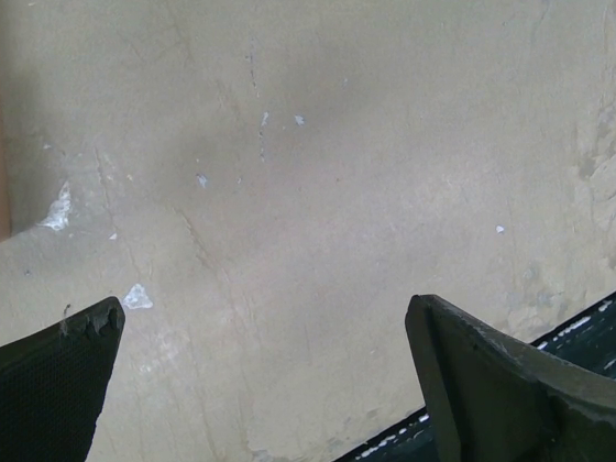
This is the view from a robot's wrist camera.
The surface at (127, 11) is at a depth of 263mm.
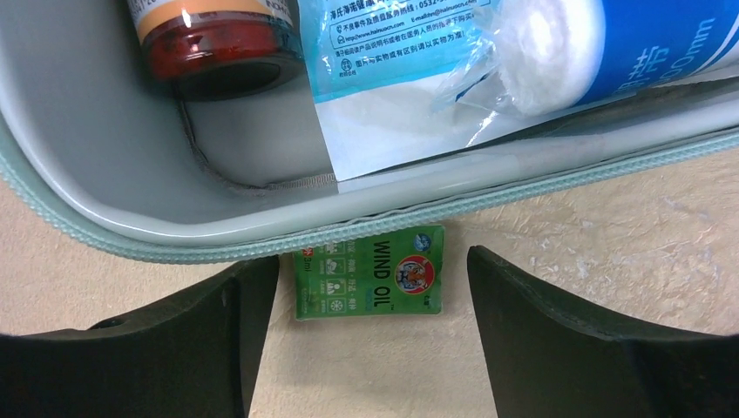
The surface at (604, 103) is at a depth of 92mm.
